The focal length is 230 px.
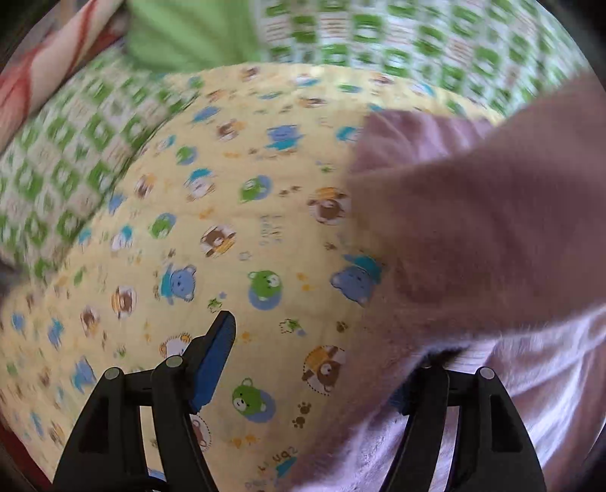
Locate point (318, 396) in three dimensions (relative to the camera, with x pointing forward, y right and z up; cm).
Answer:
(11.8, 1.2, -8.7)

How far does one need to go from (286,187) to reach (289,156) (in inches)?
1.19

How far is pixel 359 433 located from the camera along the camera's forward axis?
0.08 meters

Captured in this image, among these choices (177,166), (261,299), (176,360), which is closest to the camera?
(176,360)

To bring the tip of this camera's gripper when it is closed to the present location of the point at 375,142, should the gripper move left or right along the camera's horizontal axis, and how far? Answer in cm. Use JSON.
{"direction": "right", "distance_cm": 6.7}

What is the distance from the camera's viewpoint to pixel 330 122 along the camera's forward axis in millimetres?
193

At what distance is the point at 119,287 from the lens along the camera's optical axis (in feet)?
0.54

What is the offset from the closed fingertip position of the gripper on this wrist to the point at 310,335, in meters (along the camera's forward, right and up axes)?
(0.006, 0.007, -0.018)

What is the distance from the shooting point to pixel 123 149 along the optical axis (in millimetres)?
179

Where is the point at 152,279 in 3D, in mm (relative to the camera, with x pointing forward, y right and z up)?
(167, -123, -25)

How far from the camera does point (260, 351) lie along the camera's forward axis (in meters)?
0.14

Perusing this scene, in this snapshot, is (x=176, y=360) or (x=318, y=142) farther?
(x=318, y=142)

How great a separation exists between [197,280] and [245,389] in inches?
3.42

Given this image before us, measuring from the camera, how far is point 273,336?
0.14 meters

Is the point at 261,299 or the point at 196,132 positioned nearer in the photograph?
the point at 261,299

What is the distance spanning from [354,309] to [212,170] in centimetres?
17.3

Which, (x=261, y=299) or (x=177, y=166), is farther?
(x=177, y=166)

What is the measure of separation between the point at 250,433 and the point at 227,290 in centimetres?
10.0

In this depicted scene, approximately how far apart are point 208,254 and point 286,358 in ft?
0.32

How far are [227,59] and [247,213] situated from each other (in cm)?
24.0

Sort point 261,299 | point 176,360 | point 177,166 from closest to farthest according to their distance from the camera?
point 176,360, point 261,299, point 177,166

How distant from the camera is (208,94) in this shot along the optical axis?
0.21m

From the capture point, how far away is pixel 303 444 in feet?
0.34

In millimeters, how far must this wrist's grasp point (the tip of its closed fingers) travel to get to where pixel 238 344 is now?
48

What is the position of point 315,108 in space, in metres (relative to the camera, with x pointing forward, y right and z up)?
(0.202, 0.017, 0.142)

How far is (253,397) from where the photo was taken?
121 mm

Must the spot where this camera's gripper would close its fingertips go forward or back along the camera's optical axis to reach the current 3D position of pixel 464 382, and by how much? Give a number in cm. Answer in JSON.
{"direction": "back", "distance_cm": 7.5}
